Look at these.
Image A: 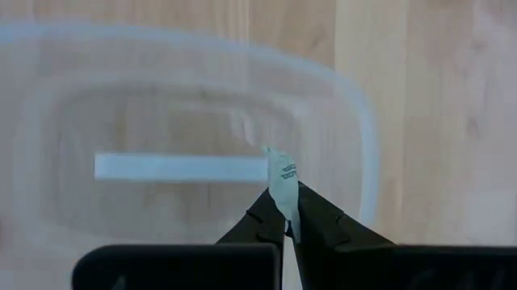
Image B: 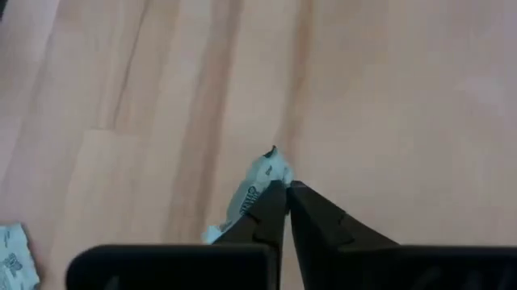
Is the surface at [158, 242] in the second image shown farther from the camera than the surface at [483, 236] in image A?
No.

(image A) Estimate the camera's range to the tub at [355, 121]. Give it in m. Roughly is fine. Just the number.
0.15

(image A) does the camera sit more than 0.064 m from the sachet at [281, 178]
Yes.

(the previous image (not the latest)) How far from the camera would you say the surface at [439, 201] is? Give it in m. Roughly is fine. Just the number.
0.16

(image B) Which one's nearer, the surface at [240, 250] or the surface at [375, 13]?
surface at [240, 250]

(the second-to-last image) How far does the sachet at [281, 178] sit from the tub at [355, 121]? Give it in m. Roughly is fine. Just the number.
0.07

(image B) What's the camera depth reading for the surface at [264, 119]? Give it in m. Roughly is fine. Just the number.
0.16

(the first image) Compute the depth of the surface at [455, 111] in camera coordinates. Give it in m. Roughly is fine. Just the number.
0.16

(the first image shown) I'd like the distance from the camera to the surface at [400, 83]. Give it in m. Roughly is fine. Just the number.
0.15

